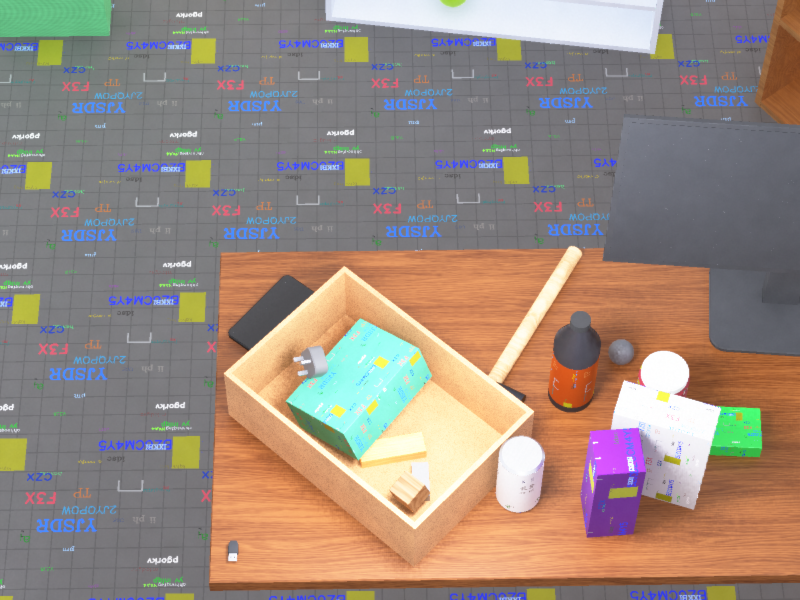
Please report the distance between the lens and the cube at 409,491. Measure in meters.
About 3.11 metres from the camera.

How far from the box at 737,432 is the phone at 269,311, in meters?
I get 0.75 metres.

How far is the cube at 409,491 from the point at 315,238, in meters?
approx 1.39 metres

